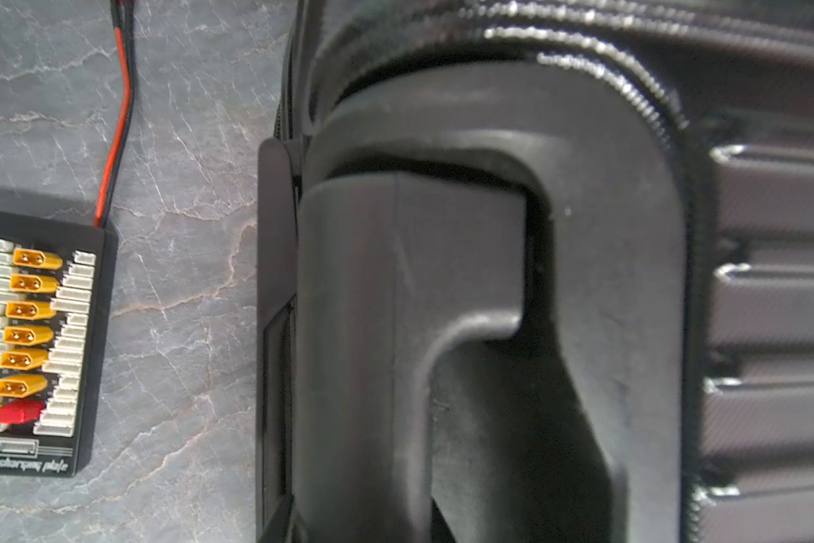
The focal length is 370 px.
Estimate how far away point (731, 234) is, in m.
0.08
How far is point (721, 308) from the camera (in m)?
0.08
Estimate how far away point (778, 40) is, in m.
0.07
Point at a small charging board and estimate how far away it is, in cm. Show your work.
Pixel: (42, 263)
Edges: (15, 473), (49, 220)
Size in the image = √((49 − 15)² + (473 − 220)²) = 255 px
True size ≈ 13.8 cm
Depth = focal length × true size ÷ size in the image = 370 × 13.8 ÷ 255 = 20.0 cm
